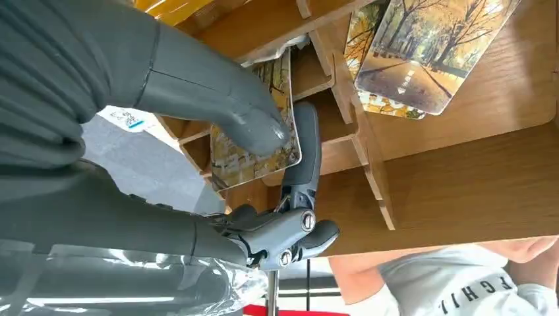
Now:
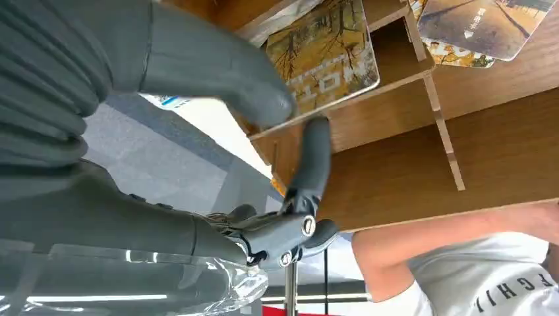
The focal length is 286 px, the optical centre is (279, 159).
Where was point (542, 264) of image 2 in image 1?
[504, 268]
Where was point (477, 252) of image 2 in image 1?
[444, 256]
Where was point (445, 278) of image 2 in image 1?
[413, 282]
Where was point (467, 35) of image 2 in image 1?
[400, 91]
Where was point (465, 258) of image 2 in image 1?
[433, 262]
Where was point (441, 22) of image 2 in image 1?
[377, 78]
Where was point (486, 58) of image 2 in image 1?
[418, 111]
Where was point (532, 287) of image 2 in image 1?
[493, 290]
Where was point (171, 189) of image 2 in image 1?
[155, 185]
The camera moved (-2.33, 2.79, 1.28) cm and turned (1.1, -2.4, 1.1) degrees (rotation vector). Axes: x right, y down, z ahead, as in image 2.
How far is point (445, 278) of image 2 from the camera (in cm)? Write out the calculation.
In image 1: (413, 282)
Lens distortion: small
Corrected for the turn = (413, 282) rotated by (-1.1, 2.4, -1.1) degrees = (432, 288)
Shift in x = 432 - 445 = -13 px
Pixels from centre = 432 - 279 = 153 px
Depth = (focal length * move right - pixels from centre * move ahead) / shift = (286 * (-2.33) - 153 * 1.28) / (-13) = (-666.38 - 195.84) / (-13) = -862.22 / (-13) = 66.3 cm
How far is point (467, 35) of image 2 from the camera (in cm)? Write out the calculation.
In image 1: (400, 91)
Lens distortion: small
Corrected for the turn = (400, 91) rotated by (-1.1, 2.4, -1.1) degrees = (412, 93)
Shift in y = 93 - 35 = 58 px
Pixels from centre = 93 - 159 = -66 px
Depth = (focal length * move down - pixels from centre * move ahead) / shift = (286 * 2.79 - (-66) * 1.28) / 58 = (797.94 - (-84.48)) / 58 = 882.42 / 58 = 15.2 cm
